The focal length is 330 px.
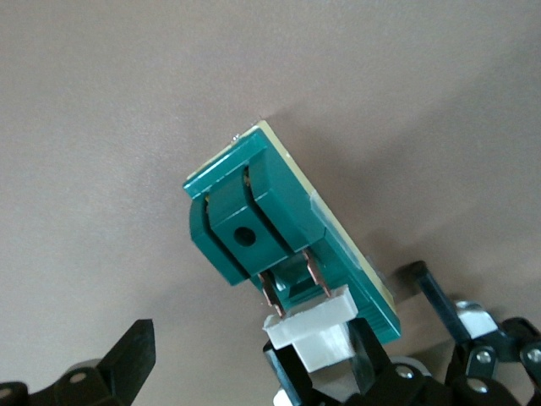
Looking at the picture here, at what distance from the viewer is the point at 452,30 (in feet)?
0.420

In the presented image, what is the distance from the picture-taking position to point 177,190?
17.0 cm

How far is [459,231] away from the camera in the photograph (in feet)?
0.524

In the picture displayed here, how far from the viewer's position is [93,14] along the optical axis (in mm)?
142

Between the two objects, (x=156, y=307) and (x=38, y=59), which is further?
(x=156, y=307)

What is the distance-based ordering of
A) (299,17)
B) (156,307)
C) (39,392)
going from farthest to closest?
1. (156,307)
2. (299,17)
3. (39,392)

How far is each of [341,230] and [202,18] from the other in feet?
0.373

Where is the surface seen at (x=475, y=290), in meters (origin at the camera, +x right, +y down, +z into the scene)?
(0.107, 0.046, 0.172)

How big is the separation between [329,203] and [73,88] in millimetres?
135

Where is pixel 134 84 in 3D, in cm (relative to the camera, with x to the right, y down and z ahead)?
(-6.4, -5.6, 15.2)

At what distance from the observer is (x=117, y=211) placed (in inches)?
7.08

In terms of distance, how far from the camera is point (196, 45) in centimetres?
14.2

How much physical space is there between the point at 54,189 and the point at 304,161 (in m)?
0.139

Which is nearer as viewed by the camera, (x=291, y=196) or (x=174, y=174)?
(x=291, y=196)

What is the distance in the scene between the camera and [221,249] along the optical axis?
4.89 inches

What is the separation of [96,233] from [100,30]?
0.107 metres

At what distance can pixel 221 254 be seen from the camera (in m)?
0.125

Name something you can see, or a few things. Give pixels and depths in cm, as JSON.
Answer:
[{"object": "switch", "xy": [254, 220], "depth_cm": 11.5}, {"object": "white lever", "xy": [313, 325], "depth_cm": 13.6}]
